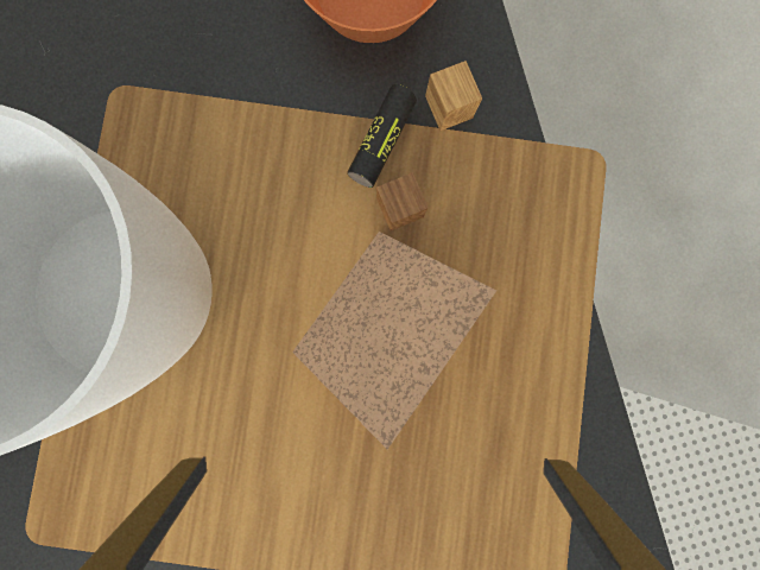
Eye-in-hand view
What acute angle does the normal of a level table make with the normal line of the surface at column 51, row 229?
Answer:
76 degrees
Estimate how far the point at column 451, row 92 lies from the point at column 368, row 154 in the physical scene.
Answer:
7.0 centimetres
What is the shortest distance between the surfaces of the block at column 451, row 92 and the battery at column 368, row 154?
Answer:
1.1 centimetres
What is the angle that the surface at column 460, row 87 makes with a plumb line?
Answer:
90 degrees
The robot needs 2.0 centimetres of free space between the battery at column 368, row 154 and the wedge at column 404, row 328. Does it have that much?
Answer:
yep
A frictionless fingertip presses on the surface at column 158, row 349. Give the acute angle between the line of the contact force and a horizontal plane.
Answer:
5 degrees
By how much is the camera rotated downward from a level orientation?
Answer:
86 degrees
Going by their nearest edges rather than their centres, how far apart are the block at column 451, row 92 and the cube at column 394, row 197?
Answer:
4.7 centimetres
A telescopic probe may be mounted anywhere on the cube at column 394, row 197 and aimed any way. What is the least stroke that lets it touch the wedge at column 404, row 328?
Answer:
0.5 centimetres
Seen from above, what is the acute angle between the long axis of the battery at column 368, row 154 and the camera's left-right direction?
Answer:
64 degrees
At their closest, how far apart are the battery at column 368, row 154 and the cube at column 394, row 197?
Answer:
0.6 centimetres
